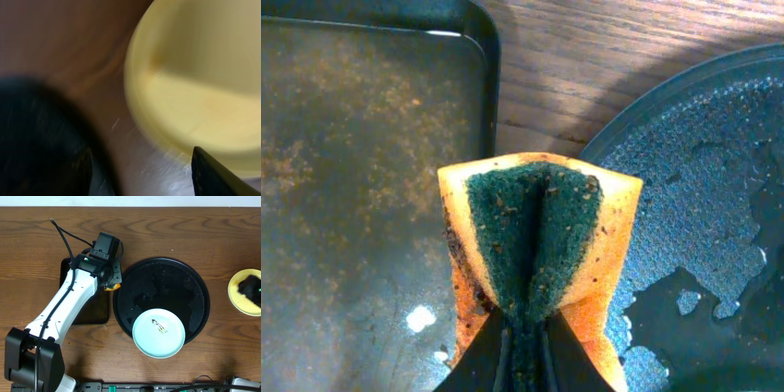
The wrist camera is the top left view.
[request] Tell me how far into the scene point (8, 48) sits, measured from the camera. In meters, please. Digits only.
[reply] 0.284
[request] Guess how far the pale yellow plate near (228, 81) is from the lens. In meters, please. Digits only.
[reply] 0.163
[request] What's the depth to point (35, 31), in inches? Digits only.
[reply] 10.3
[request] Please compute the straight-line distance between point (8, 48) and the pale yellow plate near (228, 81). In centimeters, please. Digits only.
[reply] 31.4
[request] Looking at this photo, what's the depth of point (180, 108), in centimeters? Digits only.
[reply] 18.2
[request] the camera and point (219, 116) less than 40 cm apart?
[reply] Yes
